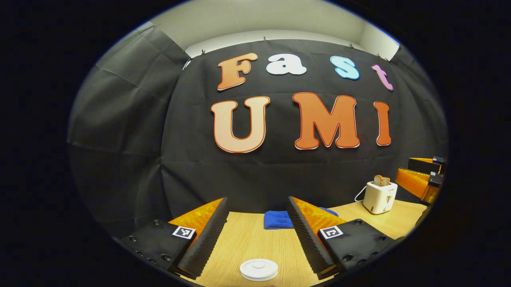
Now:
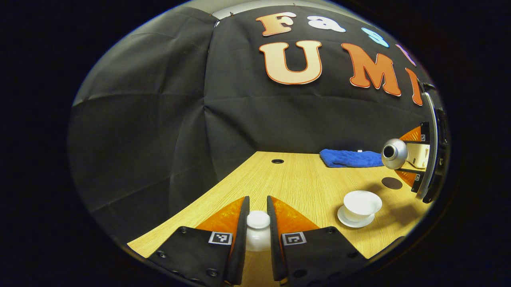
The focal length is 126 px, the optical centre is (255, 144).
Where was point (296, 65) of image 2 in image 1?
[241, 131]
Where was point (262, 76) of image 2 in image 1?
[212, 141]
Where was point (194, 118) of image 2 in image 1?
[152, 176]
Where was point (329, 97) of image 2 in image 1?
[271, 163]
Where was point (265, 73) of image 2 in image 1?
[213, 139]
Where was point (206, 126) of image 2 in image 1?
[163, 182]
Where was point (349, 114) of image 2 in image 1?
[293, 178]
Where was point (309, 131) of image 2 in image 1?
[251, 196]
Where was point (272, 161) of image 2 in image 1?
hidden
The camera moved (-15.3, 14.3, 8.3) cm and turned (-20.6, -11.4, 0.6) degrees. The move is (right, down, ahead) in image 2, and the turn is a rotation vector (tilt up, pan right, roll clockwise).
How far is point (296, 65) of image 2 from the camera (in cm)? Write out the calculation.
Same point in image 1: (241, 131)
Lens distortion: too large to triangulate
Depth ≈ 49.2 cm
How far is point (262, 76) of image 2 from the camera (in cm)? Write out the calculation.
Same point in image 1: (212, 141)
Lens distortion: too large to triangulate
Depth ≈ 56.4 cm
